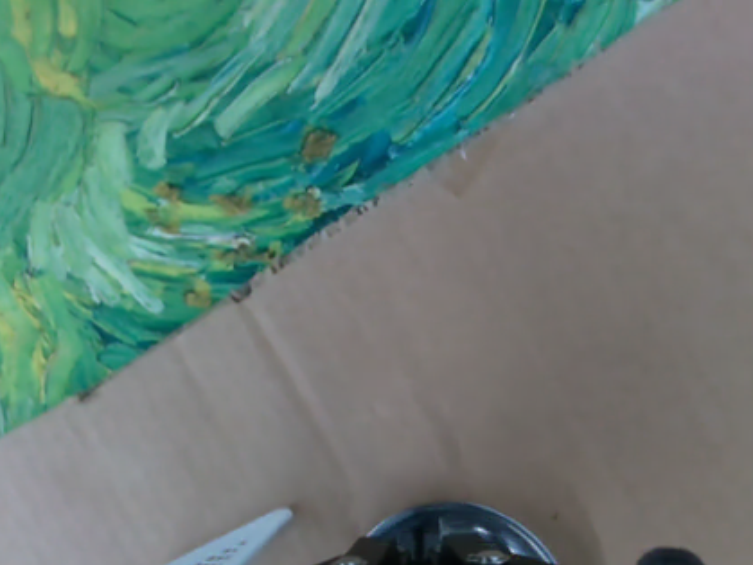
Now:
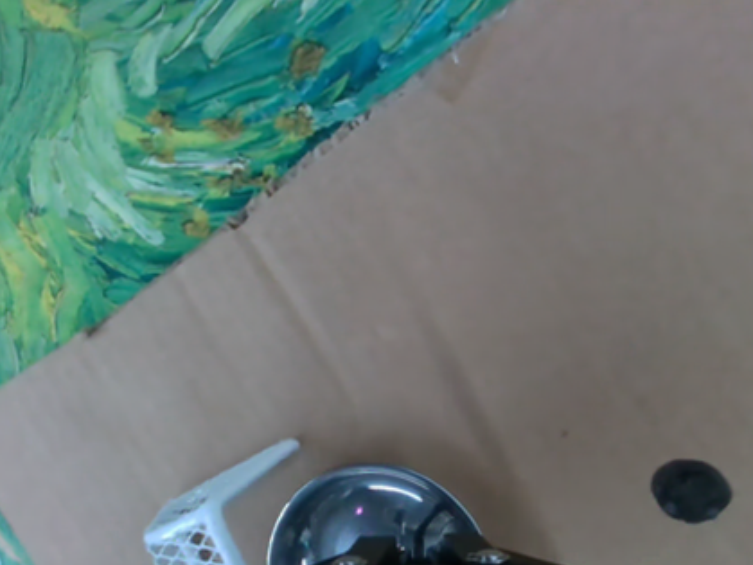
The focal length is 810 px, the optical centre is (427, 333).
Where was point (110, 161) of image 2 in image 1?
[113, 228]
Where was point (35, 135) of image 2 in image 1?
[36, 198]
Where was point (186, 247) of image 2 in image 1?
[186, 317]
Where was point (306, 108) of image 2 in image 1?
[315, 191]
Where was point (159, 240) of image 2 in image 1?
[158, 308]
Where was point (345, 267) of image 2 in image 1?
[346, 345]
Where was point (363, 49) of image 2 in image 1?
[374, 139]
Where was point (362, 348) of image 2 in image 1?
[358, 424]
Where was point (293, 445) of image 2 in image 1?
[287, 514]
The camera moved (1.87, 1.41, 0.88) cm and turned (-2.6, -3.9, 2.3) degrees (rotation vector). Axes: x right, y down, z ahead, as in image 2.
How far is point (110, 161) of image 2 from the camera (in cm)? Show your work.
Same point in image 1: (113, 228)
Lens distortion: small
Corrected for the turn = (113, 228) rotated by (2.6, 3.9, -2.3) degrees = (168, 205)
Disparity in x = 168 - 110 = 58 px
Pixels from centre = 168 - 427 = -259 px
Depth = (focal length * move right - pixels from centre * move ahead) / disparity = (810 * 1.87 - (-259) * 0.88) / 58 = (1514.7 - (-227.92)) / 58 = 1742.62 / 58 = 30.0 cm
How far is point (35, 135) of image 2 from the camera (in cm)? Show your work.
Same point in image 1: (36, 198)
Lens distortion: small
Corrected for the turn = (36, 198) rotated by (2.6, 3.9, -2.3) degrees = (93, 179)
Disparity in x = 93 - 35 = 58 px
Pixels from centre = 93 - 427 = -334 px
Depth = (focal length * move right - pixels from centre * move ahead) / disparity = (810 * 1.87 - (-334) * 0.88) / 58 = (1514.7 - (-293.92)) / 58 = 1808.62 / 58 = 31.2 cm
